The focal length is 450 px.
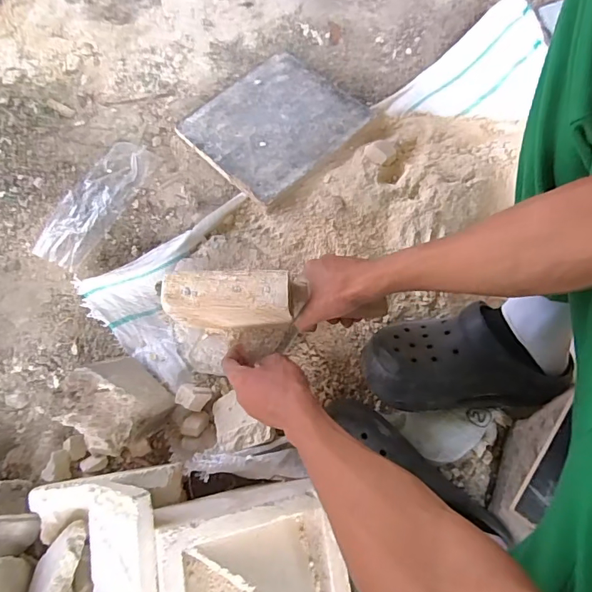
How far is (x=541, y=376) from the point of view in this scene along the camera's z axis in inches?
21.10

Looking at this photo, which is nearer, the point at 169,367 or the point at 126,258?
the point at 169,367

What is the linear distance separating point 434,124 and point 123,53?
22.51 inches

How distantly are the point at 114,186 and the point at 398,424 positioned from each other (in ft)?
1.87

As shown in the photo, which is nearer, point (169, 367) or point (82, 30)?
point (169, 367)

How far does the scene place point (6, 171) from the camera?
2.387ft

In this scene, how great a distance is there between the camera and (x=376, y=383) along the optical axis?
21.11 inches

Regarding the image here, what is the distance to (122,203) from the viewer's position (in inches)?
28.40

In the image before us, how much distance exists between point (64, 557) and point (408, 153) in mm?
713

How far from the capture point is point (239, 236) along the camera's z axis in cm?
68.2

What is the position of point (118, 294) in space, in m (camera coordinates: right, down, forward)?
(-0.263, -0.002, 0.659)

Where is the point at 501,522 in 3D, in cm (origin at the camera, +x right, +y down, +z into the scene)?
(23.3, 25.7, 50.4)

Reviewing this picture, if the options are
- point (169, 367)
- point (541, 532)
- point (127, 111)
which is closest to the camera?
point (541, 532)

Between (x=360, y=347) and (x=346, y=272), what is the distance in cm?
17.9

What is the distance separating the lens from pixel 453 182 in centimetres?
64.7

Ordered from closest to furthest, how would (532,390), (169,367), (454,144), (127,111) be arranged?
(532,390) < (169,367) < (454,144) < (127,111)

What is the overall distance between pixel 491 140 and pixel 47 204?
715 mm

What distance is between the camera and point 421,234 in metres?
0.63

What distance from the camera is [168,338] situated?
2.116 feet

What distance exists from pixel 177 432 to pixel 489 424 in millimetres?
410

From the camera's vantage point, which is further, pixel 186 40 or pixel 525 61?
pixel 186 40

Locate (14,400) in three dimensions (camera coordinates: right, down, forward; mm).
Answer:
(-407, 151, 644)

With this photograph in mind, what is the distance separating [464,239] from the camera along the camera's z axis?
390 millimetres
